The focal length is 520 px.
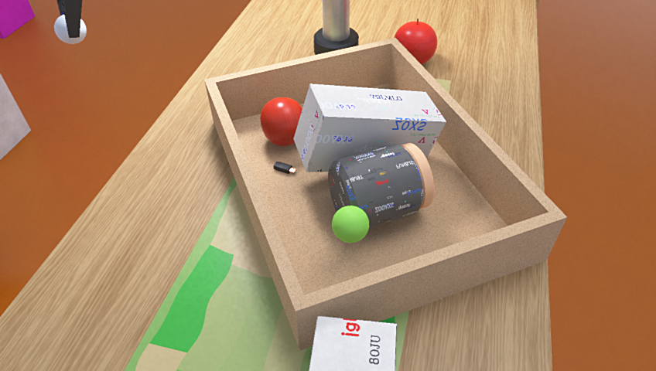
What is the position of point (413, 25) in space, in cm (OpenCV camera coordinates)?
(14.0, -26.3, 84.5)

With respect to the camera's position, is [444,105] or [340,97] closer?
[340,97]

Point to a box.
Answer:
(362,123)

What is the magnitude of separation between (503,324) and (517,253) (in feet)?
0.248

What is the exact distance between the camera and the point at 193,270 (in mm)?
589

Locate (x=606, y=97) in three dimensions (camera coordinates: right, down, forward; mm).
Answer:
(1120, -353, 2078)

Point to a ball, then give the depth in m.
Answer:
[350, 224], 0.533 m

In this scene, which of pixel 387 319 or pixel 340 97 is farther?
pixel 340 97

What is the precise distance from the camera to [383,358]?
0.446 meters

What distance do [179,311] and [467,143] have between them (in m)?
0.401

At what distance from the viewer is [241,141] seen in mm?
744

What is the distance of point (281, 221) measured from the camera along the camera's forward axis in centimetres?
63.6

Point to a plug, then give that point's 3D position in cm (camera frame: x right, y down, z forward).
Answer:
(284,168), at (-5.9, -2.3, 69.2)

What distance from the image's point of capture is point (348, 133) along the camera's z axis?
0.603 m

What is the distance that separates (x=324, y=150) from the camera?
0.612 meters

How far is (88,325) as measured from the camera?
0.543 metres

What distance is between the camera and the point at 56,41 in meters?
2.456

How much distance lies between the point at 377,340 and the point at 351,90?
307mm

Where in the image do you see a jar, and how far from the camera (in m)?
(383, 182), 0.570 m

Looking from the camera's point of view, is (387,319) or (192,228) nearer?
(387,319)

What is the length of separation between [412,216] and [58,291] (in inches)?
16.41
